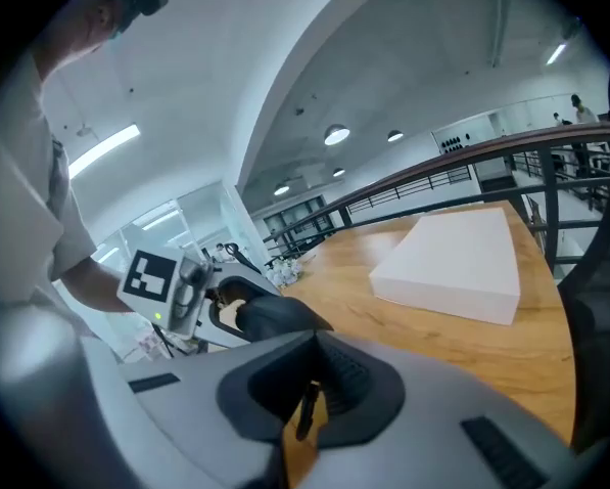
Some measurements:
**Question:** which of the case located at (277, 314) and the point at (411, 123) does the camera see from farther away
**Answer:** The point at (411, 123).

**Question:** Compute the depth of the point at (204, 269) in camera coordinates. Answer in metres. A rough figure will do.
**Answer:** About 0.18 metres.

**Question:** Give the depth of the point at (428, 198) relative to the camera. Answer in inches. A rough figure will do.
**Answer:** About 165 inches.

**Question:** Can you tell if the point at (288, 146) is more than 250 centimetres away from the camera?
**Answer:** Yes.

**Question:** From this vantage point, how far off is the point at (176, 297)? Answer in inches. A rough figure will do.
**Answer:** About 6 inches.

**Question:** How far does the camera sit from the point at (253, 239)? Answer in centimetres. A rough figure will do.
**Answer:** About 275 centimetres.

